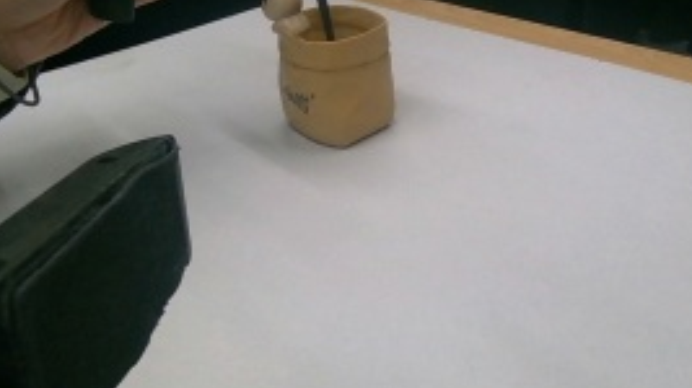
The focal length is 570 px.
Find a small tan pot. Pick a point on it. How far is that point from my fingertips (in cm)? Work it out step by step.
Where the fingertips would meet: at (452, 148), depth ≈ 11.2 cm
Small tan pot: at (335, 71), depth ≈ 35.7 cm
Ahead = object depth − fingertip depth = 35.7 − 11.2 = 24.5 cm
Right of the fingertips ≈ -5.5 cm
Down from the fingertips ≈ -3.5 cm
Distance = √(ahead² + right² + down²) = √(24.5² + (-5.5)² + (-3.5)²) = 25.4 cm
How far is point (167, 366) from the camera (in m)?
0.234
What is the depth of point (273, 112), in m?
0.435
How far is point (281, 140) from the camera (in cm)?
39.7
